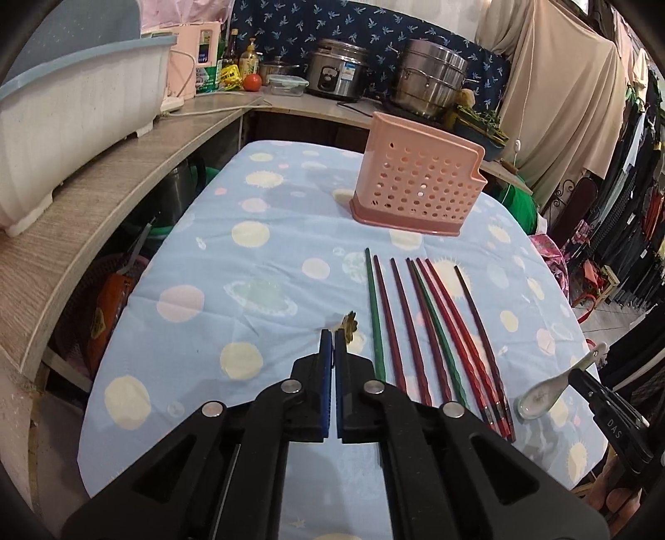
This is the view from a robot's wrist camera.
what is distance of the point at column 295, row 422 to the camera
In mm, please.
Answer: ~66 millimeters.
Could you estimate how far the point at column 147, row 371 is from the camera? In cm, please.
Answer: ~15.5 centimeters.
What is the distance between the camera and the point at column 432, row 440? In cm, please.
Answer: ~6.1 centimeters.
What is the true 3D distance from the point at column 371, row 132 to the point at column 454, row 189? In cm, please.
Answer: ~13.8 centimeters.
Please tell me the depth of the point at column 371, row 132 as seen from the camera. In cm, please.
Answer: ~29.6 centimeters.
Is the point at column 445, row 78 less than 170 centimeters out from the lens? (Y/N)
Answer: Y.
